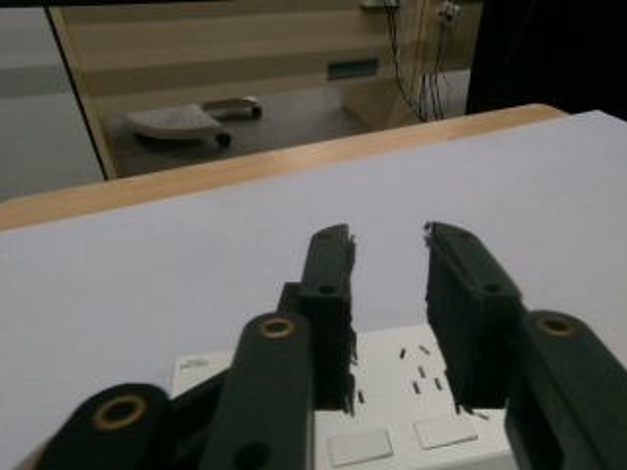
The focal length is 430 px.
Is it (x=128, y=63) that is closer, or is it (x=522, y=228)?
(x=522, y=228)

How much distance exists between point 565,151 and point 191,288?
47.7 cm

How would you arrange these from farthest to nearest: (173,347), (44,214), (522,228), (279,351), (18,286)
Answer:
(44,214)
(522,228)
(18,286)
(173,347)
(279,351)

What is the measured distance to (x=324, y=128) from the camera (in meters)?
1.947

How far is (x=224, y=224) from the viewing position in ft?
1.273

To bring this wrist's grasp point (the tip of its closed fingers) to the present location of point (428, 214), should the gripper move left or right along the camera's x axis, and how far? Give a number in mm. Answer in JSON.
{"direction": "right", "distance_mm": 92}

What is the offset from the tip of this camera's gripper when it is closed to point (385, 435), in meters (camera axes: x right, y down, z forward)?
(0.017, 0.093, 0.095)

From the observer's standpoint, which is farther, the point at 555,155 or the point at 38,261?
the point at 555,155

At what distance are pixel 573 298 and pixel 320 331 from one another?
30.8 cm

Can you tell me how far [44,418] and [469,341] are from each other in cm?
25.6

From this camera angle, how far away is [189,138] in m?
1.734

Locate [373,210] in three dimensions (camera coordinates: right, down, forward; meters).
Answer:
(0.058, -0.024, 0.407)

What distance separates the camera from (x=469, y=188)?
441mm

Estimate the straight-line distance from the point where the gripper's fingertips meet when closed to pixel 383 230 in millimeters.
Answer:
274

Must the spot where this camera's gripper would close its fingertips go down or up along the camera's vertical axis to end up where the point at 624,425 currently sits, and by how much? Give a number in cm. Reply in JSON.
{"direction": "down", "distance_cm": 1.6}

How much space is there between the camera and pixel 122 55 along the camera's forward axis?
1.270m

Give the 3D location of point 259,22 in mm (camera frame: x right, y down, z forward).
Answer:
(-169, -676, 1355)

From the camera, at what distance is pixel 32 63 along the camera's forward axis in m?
1.150

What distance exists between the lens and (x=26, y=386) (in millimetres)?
259

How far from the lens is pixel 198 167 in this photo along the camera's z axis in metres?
0.508

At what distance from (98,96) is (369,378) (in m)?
1.355

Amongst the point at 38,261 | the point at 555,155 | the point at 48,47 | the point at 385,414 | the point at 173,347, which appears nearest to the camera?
the point at 385,414

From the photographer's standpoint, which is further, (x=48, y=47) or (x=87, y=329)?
(x=48, y=47)

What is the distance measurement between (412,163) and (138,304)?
12.76 inches

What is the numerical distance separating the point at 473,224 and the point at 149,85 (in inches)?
48.90

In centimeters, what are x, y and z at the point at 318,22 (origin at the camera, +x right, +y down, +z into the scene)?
(1.8, -71.2, 141.5)

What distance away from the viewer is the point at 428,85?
5.537ft
